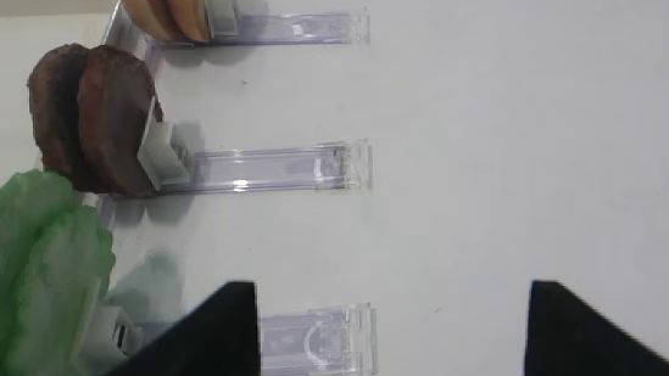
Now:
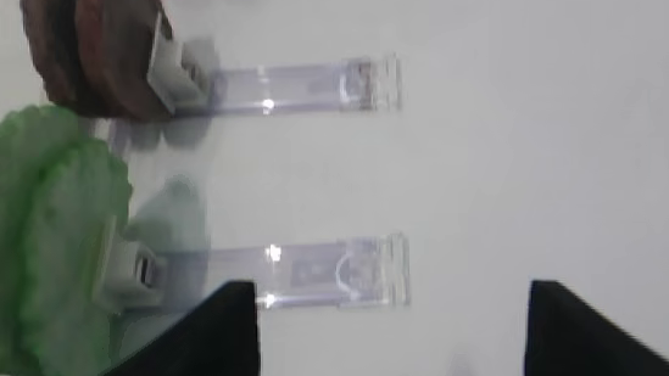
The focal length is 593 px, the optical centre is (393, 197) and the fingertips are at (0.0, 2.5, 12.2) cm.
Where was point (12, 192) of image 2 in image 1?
[11, 245]
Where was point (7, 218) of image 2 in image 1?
[5, 268]
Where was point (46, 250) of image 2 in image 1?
[36, 302]
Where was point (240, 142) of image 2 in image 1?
[220, 219]
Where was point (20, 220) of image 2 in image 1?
[15, 272]
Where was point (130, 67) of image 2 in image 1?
[124, 144]
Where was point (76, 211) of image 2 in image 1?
[65, 270]
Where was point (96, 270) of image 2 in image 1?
[77, 333]
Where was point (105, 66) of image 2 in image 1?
[102, 141]
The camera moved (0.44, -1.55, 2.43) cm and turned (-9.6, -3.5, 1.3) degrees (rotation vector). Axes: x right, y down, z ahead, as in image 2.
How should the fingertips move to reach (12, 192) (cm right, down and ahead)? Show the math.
In image 1: (11, 245)
Lens distortion: small
Without the rotation = (11, 245) rotated by (9.6, 3.5, -1.3) degrees = (61, 153)
Disparity in x = 61 − 12 = 49 px
Pixels from centre = 61 − 393 = -332 px
Depth = (focal length × move right − pixels from centre × move ahead) ÷ disparity = (593 × 0.44 − (-332) × 2.43) ÷ 49 = (260.92 − (-806.76)) ÷ 49 = 1067.68 ÷ 49 = 21.8 cm
Right of the camera = (x − centre x) × depth ÷ focal length = (12 − 393) × 21.8 ÷ 593 = -14.0 cm
Down from the camera = (y − centre y) × depth ÷ focal length = (192 − 197) × 21.8 ÷ 593 = -0.2 cm
From the fingertips = (right, down, depth) − fingertips = (-14.0, -0.2, 21.8) − (0.0, 2.5, 12.2) = (-14.0, -2.7, 9.6) cm
Would the fingertips close on that exact spot? no
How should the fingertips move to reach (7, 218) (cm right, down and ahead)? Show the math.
In image 1: (5, 268)
Lens distortion: small
Without the rotation = (5, 268) rotated by (9.6, 3.5, -1.3) degrees = (58, 175)
Disparity in x = 58 − 7 = 51 px
Pixels from centre = 58 − 393 = -335 px
Depth = (focal length × move right − pixels from centre × move ahead) ÷ disparity = (593 × 0.44 − (-335) × 2.43) ÷ 51 = (260.92 − (-814.05)) ÷ 51 = 1074.97 ÷ 51 = 21.1 cm
Right of the camera ≈ -13.5 cm
Down from the camera ≈ 0.8 cm
From the fingertips = (right, down, depth) − fingertips = (-13.5, 0.8, 21.1) − (0.0, 2.5, 12.2) = (-13.5, -1.7, 8.9) cm
Would the fingertips close on that exact spot? no
